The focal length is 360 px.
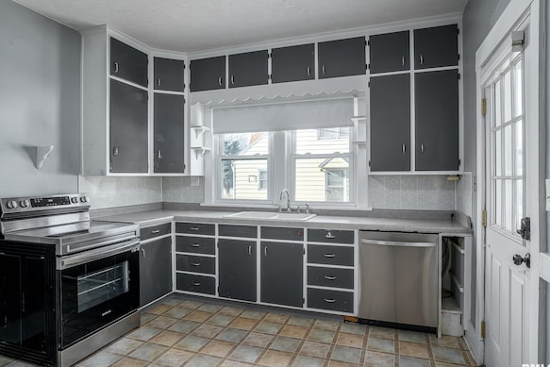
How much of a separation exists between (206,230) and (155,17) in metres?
2.09

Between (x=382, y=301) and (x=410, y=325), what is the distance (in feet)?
0.95

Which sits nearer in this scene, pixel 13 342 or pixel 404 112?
pixel 13 342

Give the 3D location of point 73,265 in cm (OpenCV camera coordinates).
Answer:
(-143, 58, 251)

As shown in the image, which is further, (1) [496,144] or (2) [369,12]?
(2) [369,12]

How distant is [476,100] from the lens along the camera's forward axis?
106 inches

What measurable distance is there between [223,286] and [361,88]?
2418 millimetres

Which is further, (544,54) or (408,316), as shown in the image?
(408,316)

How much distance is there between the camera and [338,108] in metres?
3.75

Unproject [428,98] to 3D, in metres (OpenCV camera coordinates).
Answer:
(1.40, -0.77, 3.30)

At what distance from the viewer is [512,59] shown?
1.96 metres

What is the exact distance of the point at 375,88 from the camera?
3.45 metres

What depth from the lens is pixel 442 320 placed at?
307cm

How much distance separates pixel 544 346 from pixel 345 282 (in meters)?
1.85

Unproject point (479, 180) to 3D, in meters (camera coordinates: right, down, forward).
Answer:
(1.47, -0.02, 2.62)

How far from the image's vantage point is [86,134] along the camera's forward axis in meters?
3.41

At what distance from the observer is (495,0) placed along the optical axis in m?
2.15

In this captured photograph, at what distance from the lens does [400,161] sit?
3387 mm

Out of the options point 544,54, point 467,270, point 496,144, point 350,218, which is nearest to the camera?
point 544,54

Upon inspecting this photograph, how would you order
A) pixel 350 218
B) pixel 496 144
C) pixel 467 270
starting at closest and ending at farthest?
pixel 496 144 < pixel 467 270 < pixel 350 218

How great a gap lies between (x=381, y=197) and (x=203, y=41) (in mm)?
2476

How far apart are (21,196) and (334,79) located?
2951 millimetres

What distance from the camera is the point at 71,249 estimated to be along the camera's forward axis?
2486mm
